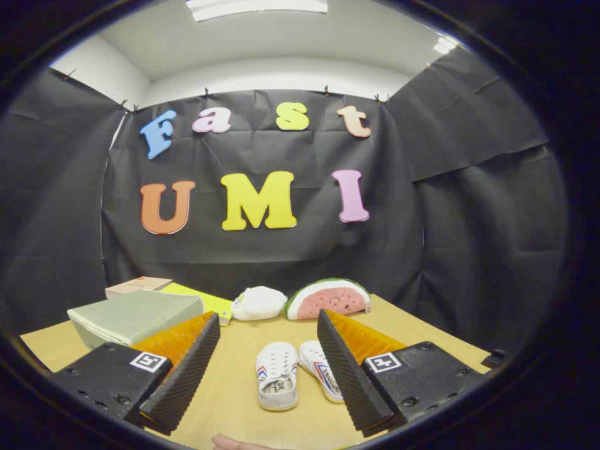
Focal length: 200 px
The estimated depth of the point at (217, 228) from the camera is 85.8 cm.
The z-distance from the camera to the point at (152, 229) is 78.3 cm.
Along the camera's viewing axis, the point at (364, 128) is 102.9 cm out.
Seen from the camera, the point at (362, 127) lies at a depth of 102.8 cm.
